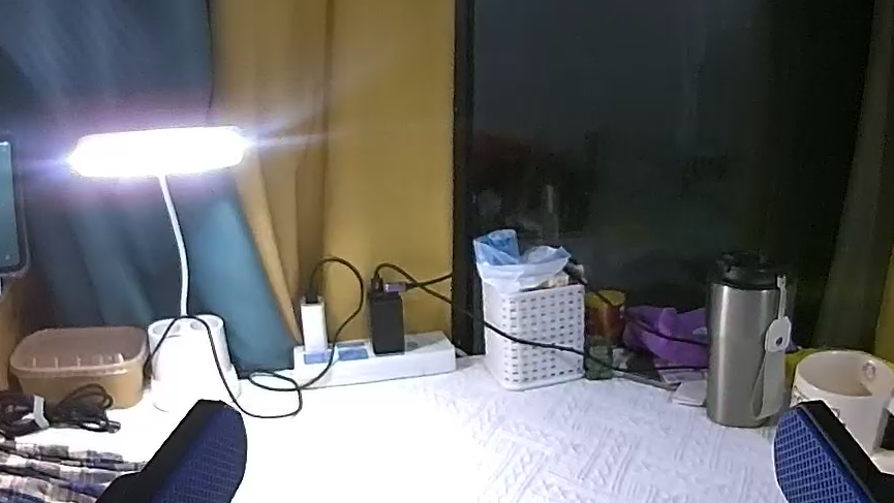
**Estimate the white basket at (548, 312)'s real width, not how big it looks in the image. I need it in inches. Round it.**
About 4 inches.

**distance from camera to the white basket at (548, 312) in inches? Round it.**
About 27 inches.

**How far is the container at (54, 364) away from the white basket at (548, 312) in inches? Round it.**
About 22 inches.

